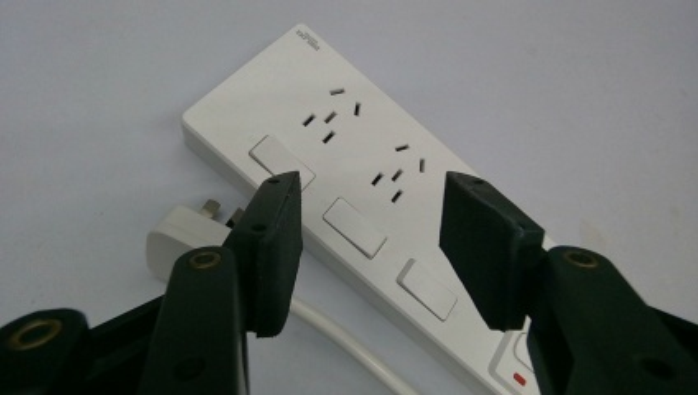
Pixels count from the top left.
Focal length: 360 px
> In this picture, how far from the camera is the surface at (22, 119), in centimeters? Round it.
The surface at (22, 119) sits about 16 cm away.
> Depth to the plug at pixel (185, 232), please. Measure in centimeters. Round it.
The camera is 13 cm from the plug at pixel (185, 232).
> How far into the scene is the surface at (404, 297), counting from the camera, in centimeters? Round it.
The depth is 16 cm.
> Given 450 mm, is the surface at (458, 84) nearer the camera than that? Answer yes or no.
Yes
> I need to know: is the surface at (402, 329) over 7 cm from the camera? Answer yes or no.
Yes
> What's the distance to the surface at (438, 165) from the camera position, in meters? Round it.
Estimated at 0.19 m.
